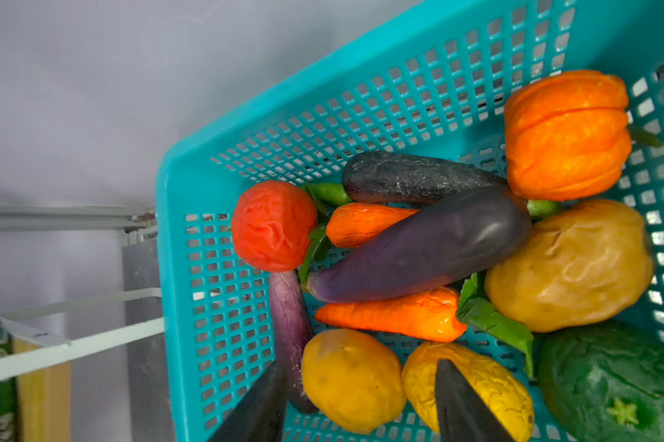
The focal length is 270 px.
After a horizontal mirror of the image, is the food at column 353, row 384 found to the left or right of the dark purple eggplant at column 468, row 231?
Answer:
Right.
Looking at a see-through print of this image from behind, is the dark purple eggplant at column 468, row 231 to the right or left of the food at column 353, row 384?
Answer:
Left.
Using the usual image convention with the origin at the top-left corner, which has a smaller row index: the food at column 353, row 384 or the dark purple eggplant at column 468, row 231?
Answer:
The dark purple eggplant.
